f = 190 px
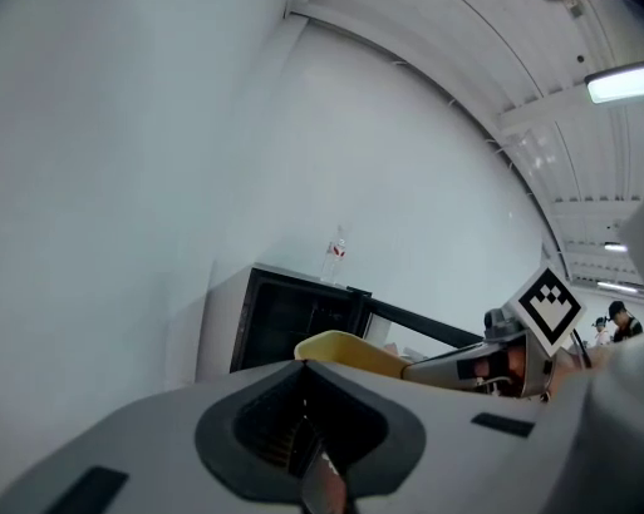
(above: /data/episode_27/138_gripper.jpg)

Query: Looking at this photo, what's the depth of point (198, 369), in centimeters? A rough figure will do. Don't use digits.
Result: seventy-five centimetres
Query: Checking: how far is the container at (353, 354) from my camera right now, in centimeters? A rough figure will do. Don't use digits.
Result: twenty-one centimetres
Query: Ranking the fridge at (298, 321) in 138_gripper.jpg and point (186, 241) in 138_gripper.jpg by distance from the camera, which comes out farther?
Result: the fridge at (298, 321) in 138_gripper.jpg
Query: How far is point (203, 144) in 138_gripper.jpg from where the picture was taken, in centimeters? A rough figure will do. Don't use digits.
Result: sixty-one centimetres
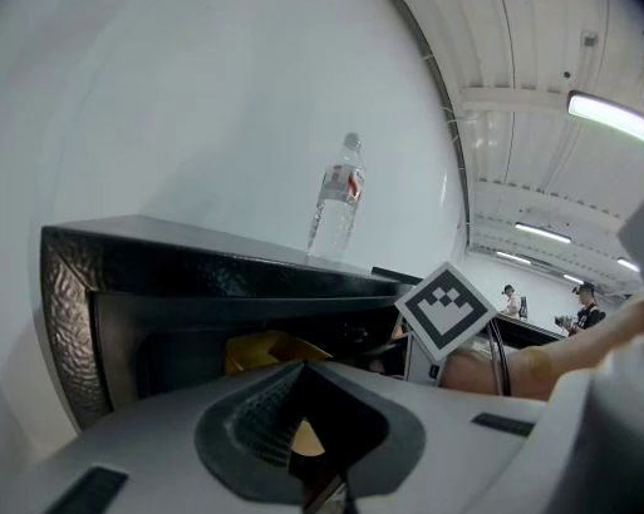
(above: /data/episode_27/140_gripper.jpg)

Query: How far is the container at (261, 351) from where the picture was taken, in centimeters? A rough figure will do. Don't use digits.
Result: twenty-six centimetres
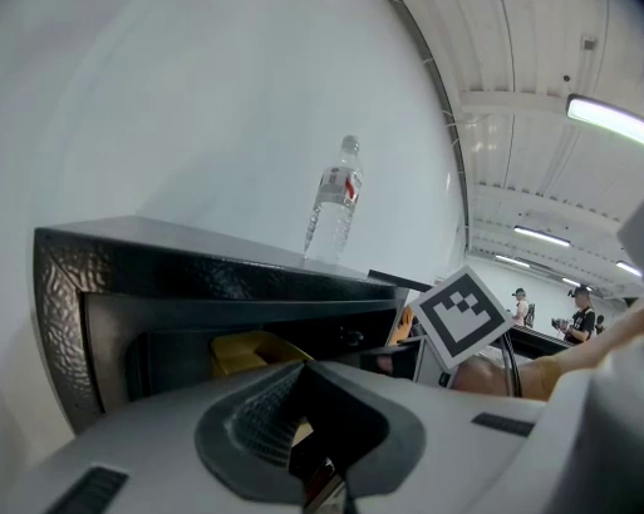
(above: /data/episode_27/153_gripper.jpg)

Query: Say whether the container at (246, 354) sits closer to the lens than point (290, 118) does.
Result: yes
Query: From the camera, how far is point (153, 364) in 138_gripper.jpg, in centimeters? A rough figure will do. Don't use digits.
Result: fifty-one centimetres
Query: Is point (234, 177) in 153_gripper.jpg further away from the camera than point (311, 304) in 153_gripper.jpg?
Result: yes
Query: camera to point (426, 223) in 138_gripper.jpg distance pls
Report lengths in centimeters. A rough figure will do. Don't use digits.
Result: one hundred eighteen centimetres
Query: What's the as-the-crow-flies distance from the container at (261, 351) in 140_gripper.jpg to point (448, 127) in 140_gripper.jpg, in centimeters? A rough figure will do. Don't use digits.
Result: two hundred sixty-nine centimetres
